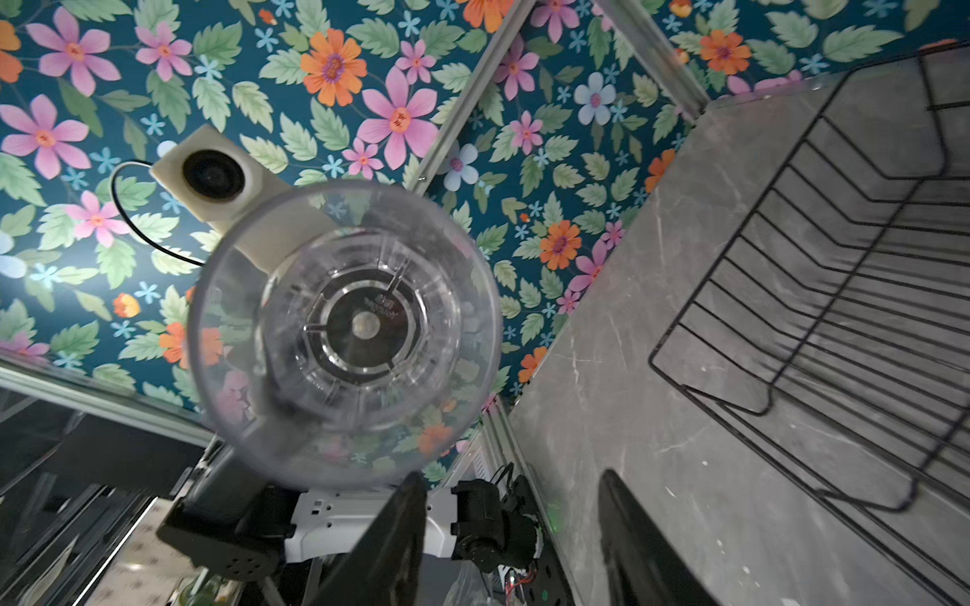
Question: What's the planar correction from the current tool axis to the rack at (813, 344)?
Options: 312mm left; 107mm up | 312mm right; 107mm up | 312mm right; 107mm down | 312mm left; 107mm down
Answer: 312mm right; 107mm down

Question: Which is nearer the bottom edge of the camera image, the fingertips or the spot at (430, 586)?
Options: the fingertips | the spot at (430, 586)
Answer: the spot at (430, 586)

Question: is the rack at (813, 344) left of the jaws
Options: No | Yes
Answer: No

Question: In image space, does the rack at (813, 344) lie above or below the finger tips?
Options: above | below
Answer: above

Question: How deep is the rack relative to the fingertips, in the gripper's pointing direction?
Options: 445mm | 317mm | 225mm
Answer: 225mm

